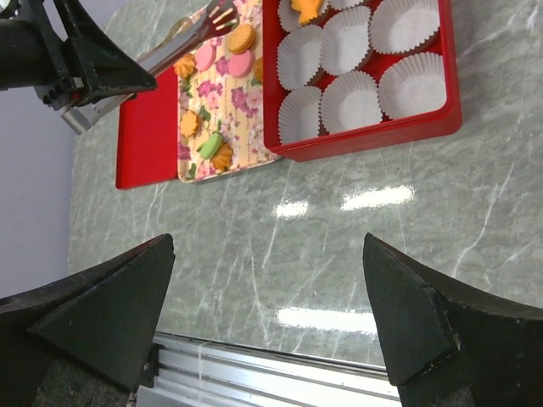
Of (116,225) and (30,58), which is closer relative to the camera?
(30,58)

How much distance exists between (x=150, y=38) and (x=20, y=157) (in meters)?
0.416

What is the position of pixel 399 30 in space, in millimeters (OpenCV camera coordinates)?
(128, -182, 351)

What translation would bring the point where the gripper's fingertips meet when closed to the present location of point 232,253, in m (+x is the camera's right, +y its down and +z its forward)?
(-0.062, 0.056, 0.336)

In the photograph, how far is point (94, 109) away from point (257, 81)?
226 mm

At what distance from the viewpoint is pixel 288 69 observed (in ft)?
1.398

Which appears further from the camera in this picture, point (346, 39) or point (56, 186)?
point (56, 186)

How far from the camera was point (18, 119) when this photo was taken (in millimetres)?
767

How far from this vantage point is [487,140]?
31.1 cm

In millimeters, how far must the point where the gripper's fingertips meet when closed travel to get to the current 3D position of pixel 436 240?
242

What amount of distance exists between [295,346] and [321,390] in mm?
56

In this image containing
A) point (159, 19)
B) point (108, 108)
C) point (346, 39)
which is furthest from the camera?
point (159, 19)

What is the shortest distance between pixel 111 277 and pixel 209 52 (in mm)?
529

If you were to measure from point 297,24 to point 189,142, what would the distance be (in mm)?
254

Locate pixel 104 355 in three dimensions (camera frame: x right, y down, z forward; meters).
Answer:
(-0.049, 0.043, 0.092)

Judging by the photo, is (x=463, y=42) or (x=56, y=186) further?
(x=56, y=186)

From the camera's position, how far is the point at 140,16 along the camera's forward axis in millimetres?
710

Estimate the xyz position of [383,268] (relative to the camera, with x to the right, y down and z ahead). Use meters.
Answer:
(0.037, 0.024, 0.117)

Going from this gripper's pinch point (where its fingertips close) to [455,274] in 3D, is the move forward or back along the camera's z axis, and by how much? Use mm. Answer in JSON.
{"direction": "forward", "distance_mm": 166}

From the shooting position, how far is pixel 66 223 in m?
0.818

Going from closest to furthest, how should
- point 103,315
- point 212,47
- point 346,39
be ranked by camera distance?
point 103,315
point 346,39
point 212,47

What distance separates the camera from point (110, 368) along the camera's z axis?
9.5 cm

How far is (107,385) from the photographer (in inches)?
3.68

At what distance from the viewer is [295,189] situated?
16.99 inches

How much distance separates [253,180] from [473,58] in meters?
0.295

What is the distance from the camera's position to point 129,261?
107 millimetres

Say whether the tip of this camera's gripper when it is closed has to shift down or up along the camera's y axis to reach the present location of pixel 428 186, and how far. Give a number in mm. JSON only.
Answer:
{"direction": "up", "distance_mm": 34}
